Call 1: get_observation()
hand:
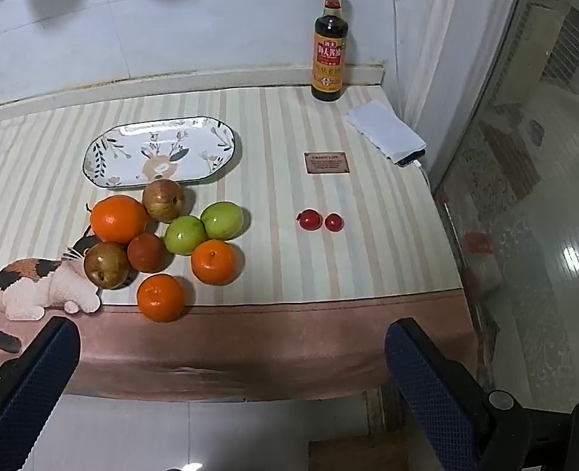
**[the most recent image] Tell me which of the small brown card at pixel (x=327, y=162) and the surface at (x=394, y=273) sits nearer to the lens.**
the surface at (x=394, y=273)

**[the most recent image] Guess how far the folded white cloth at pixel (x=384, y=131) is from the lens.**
66.3 cm

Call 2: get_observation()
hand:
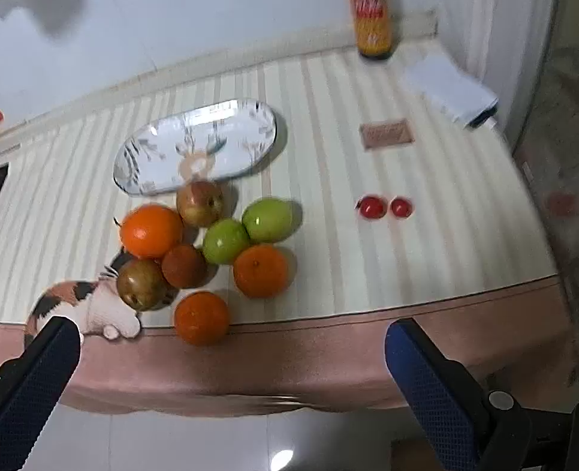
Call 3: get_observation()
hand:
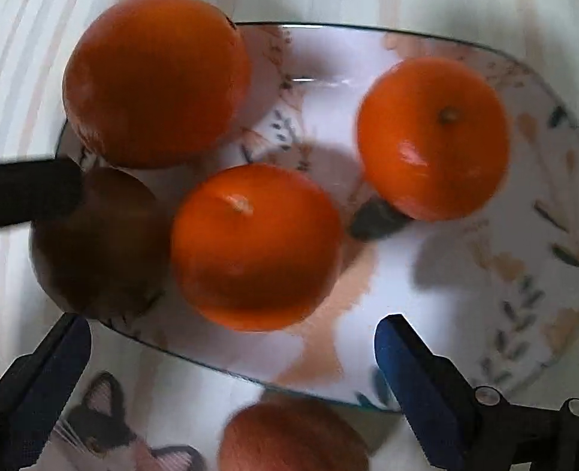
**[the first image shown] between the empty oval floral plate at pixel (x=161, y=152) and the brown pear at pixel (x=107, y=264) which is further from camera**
the empty oval floral plate

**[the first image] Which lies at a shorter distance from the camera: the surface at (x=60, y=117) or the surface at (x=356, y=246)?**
the surface at (x=356, y=246)

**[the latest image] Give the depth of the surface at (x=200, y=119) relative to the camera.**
12.3 cm

